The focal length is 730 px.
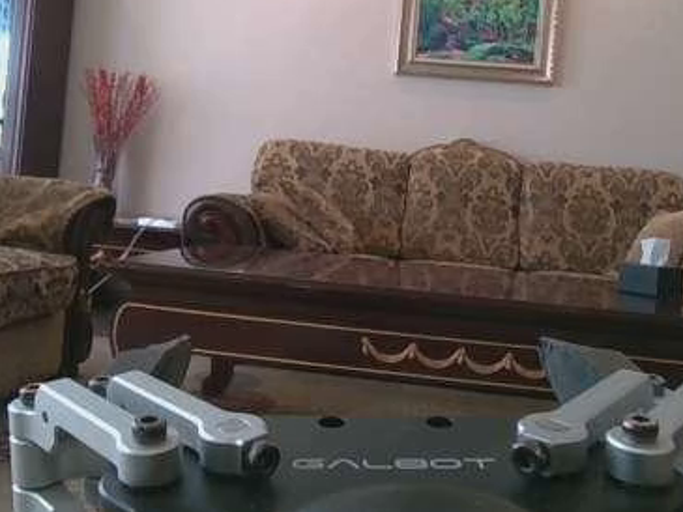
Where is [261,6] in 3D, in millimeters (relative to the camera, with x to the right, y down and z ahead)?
(-426, -1322, 3767)

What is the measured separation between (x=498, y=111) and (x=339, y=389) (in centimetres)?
179.6

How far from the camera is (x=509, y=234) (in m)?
3.395

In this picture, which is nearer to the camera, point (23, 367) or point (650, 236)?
point (23, 367)

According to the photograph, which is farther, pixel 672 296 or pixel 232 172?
pixel 232 172

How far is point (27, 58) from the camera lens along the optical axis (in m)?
3.496

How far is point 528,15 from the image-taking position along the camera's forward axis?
11.855ft

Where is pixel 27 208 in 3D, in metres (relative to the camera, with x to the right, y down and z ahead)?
(-1.043, -0.159, 2.408)

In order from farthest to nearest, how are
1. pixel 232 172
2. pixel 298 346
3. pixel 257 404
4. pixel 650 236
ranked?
pixel 232 172, pixel 650 236, pixel 257 404, pixel 298 346

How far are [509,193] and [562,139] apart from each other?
0.487m

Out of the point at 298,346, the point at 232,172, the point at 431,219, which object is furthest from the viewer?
the point at 232,172

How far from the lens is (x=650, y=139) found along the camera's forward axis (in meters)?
3.595

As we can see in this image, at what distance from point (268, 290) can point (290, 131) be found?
7.239 feet

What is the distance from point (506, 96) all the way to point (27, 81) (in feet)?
7.836

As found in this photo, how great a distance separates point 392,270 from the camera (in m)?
2.095

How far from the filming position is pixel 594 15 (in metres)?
3.584

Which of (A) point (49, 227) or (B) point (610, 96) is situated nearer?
(A) point (49, 227)

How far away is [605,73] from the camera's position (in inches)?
141.65

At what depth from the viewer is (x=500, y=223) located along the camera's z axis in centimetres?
340.1

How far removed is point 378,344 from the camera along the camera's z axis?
5.664ft

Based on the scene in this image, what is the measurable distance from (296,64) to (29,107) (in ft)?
4.470

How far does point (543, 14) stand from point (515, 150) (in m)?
0.704

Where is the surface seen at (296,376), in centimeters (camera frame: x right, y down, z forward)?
(-16.2, 42.9, 268.6)
